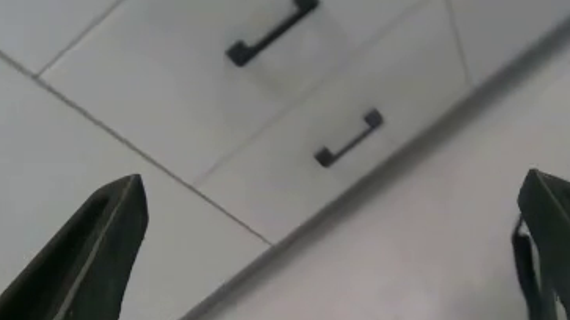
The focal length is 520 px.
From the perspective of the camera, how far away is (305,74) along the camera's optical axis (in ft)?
1.942

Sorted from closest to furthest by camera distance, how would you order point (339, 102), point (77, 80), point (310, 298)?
point (77, 80) < point (339, 102) < point (310, 298)

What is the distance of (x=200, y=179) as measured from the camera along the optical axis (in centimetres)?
62.1

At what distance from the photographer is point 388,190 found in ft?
2.889

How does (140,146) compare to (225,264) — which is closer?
(140,146)

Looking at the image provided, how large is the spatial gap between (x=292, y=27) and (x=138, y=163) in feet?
0.723

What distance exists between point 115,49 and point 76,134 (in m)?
0.096

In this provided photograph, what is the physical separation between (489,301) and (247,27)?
508 millimetres

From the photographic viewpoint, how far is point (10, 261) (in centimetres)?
56.9

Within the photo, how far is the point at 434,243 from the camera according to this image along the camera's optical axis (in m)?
0.797

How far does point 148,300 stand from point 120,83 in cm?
35.3

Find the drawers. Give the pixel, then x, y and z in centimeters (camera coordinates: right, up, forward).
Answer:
(267, 66), at (-2.0, 9.8, 56.3)

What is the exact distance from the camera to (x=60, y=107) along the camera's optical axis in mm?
488

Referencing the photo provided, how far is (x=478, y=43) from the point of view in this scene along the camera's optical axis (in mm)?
696

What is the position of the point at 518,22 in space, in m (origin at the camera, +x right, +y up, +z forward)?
(0.318, 0.186, 0.712)

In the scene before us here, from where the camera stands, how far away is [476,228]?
2.567ft

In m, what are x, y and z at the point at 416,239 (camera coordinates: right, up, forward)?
(0.210, -0.128, 0.814)

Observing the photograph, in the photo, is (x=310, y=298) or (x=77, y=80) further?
(x=310, y=298)
